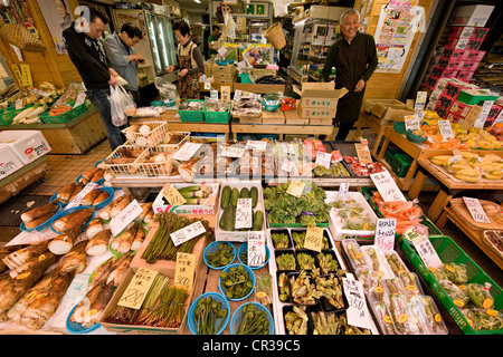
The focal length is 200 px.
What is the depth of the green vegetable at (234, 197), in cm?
235.7
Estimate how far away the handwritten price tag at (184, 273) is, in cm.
170.6
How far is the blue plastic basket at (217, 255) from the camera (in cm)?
199.5
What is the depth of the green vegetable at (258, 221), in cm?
207.6
